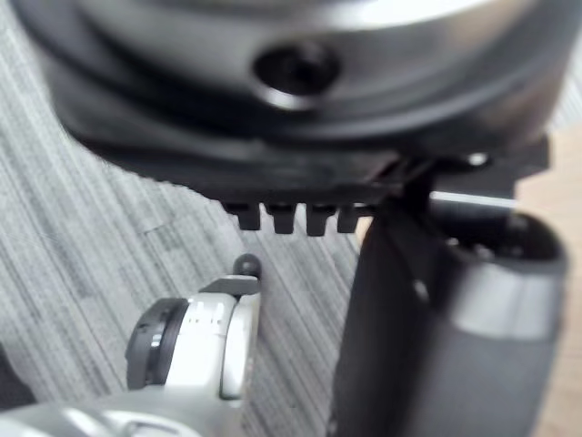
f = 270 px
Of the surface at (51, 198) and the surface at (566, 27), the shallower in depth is the surface at (566, 27).
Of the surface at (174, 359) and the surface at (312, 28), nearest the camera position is the surface at (312, 28).
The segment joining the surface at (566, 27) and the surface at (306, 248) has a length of 568 mm.
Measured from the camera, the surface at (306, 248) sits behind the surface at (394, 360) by 542 mm.
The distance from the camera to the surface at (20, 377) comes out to 439 mm.
